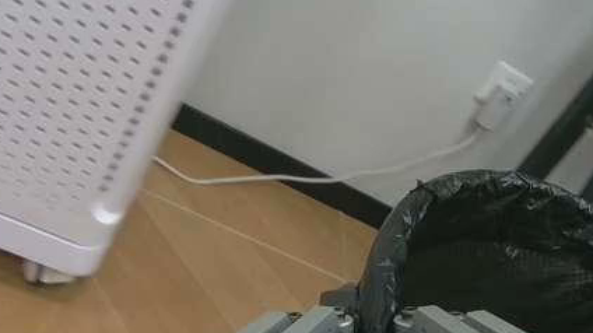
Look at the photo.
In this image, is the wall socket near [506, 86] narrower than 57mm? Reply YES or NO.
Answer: NO
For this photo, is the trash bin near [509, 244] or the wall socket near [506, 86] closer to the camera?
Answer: The trash bin, it seems.
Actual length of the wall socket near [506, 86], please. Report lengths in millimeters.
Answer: Maybe 126mm.
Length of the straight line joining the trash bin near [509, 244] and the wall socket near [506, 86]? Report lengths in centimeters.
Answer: About 84.1cm apart.
